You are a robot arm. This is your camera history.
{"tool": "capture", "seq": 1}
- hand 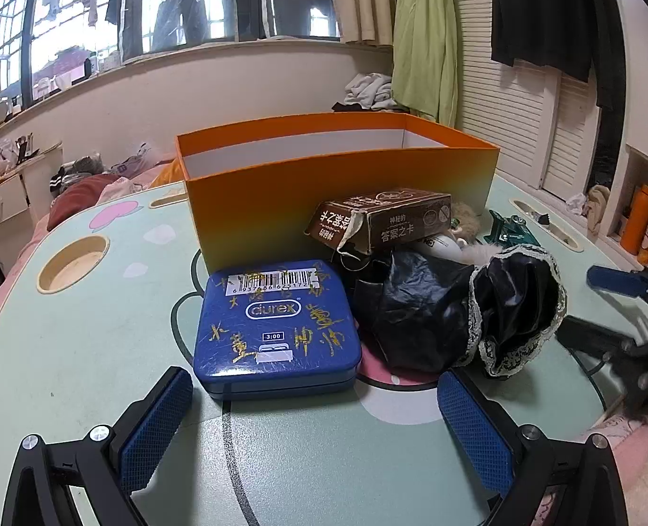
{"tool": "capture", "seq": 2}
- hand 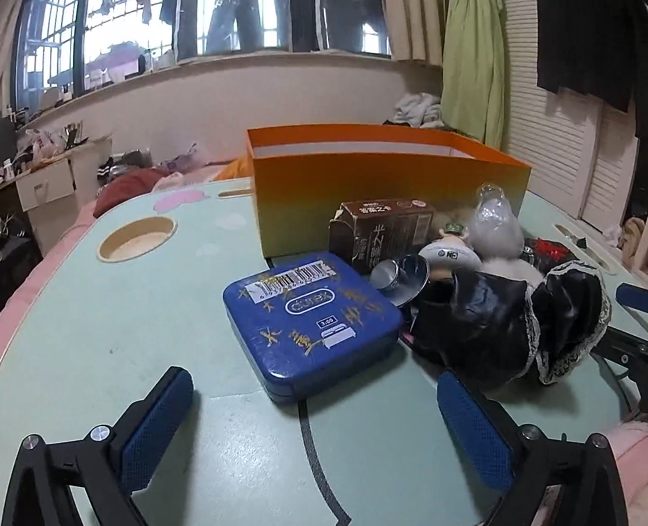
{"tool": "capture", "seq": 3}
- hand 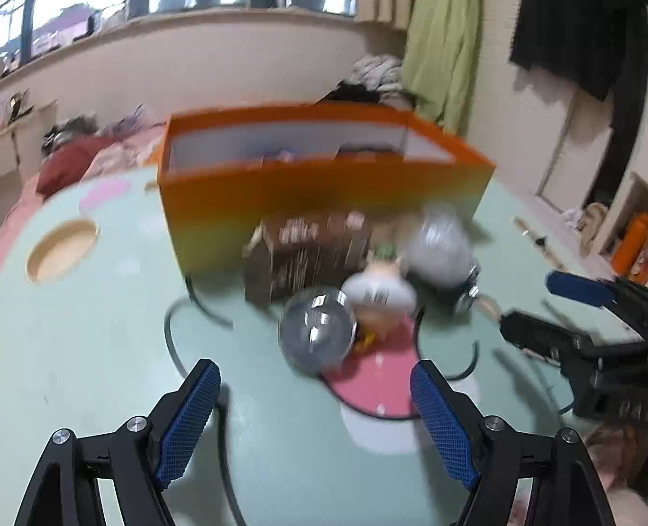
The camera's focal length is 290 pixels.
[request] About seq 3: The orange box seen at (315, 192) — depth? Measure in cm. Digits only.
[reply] 15.1
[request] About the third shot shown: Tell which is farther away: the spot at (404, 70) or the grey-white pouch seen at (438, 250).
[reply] spot at (404, 70)
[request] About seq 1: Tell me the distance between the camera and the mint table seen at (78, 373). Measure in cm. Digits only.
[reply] 10.1
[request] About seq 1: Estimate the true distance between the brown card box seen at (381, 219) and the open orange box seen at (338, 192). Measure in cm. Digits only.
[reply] 3.6
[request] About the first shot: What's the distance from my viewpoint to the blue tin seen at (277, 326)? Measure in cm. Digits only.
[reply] 10.9
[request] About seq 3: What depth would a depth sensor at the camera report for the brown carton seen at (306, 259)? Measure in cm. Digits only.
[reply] 14.1
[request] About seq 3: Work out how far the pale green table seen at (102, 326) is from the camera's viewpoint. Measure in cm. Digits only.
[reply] 12.6
